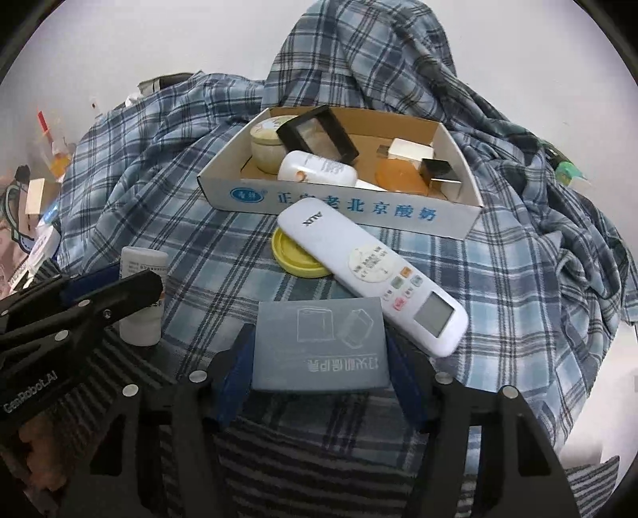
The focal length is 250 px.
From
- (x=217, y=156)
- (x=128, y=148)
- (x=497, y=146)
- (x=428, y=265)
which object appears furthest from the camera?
(x=128, y=148)

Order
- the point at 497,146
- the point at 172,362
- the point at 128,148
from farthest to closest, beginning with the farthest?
the point at 128,148, the point at 497,146, the point at 172,362

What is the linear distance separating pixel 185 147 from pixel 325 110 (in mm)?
218

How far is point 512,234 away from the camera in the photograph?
17.5cm

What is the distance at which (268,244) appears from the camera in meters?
0.19

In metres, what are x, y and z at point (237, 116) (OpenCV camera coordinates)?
(-0.118, -0.220, 0.299)

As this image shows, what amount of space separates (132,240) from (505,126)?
0.49 m

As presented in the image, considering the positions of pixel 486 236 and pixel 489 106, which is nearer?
pixel 486 236

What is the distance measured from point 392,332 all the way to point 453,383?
0.04 meters

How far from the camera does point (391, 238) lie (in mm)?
190

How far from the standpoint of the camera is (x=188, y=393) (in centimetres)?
6.5

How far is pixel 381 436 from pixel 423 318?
71 mm

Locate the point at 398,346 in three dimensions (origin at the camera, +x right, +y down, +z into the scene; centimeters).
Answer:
(3.4, 3.4, 9.6)

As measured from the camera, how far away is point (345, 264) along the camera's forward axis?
147mm

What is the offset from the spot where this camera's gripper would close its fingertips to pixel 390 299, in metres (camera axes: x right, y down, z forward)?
(0.040, -0.017, 0.006)

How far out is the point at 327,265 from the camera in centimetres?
14.8

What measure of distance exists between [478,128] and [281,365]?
1.196 feet

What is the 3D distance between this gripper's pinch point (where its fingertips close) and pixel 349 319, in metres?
0.02

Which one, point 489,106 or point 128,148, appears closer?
point 489,106

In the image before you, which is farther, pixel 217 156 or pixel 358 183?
pixel 217 156

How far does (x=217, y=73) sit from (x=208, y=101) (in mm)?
72

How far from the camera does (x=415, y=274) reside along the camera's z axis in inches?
5.71

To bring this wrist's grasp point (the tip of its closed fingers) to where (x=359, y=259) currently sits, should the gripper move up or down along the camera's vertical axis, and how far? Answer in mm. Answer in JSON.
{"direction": "up", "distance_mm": 40}

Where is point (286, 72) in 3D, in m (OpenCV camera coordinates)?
(-0.043, -0.262, 0.255)

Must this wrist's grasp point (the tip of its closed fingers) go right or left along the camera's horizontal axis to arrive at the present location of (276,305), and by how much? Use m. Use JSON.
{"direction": "left", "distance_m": 0.022}

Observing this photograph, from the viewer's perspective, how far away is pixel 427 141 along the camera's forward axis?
0.914 feet

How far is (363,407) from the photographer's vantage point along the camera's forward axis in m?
0.12
